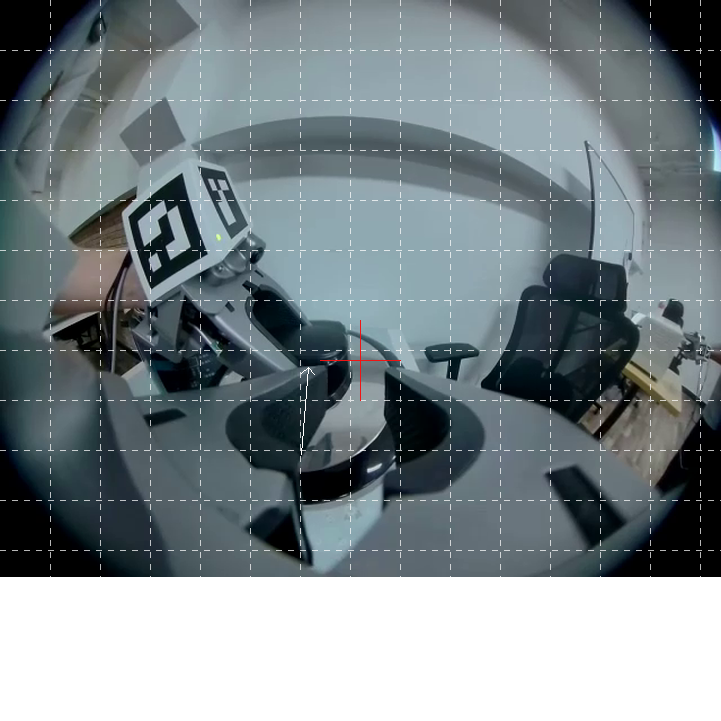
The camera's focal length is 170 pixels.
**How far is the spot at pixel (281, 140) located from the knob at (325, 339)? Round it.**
75 cm

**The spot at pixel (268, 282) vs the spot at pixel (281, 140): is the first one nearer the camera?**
Yes

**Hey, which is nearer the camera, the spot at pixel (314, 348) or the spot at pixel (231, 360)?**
The spot at pixel (231, 360)

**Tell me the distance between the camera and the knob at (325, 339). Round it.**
16 cm

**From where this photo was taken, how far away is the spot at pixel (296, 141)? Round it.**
53 cm

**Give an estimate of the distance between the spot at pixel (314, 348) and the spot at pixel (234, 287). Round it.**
8 cm

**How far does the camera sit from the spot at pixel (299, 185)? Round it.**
58 cm

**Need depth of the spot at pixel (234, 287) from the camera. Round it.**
12 cm

